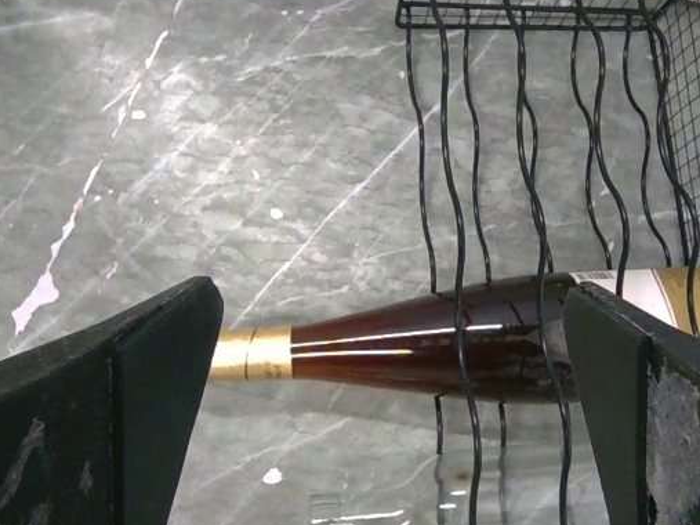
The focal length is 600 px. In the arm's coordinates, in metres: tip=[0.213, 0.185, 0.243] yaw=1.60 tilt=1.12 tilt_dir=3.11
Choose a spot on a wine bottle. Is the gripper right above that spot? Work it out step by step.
Wine bottle: pixel (388, 520)
Going straight down, the gripper lands at: (363, 338)
Gap right in the picture ≈ 0.018 m
Gap up in the picture ≈ -0.103 m
Picture right, in the arm's axes = (cos(yaw), sin(yaw)) = (cos(1.60), sin(1.60)) = (-0.029, 1.000)
Picture up, in the arm's axes = (-sin(yaw), cos(yaw)) = (-1.000, -0.029)
Move = gap right * picture right + gap up * picture up = 0.018 * (-0.029, 1.000) + (-0.103) * (-1.000, -0.029) = (0.102, 0.021) m
Target = tip + move = (0.213, 0.185) + (0.102, 0.021) = (0.315, 0.206) m
Distance to move = sqrt(0.102^2 + 0.021^2) = 0.104 m
Lined up (within 0.02 m)? 0.104 >= 0.02, so no
